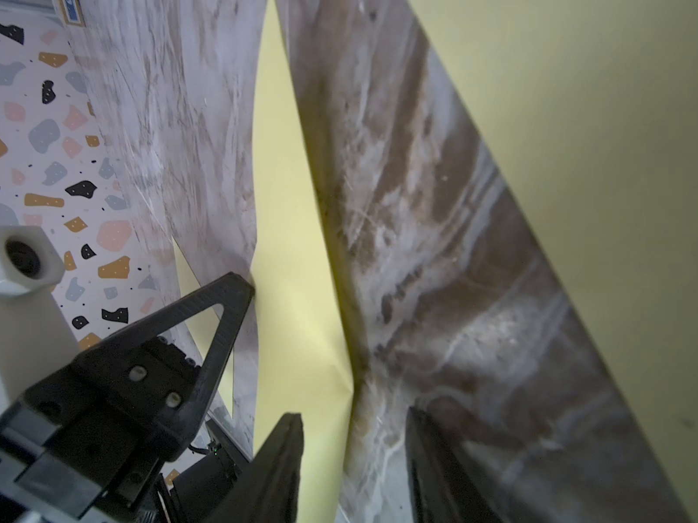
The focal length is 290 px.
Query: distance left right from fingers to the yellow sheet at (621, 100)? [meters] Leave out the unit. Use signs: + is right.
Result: 0.038
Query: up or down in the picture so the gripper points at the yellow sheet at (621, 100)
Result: up
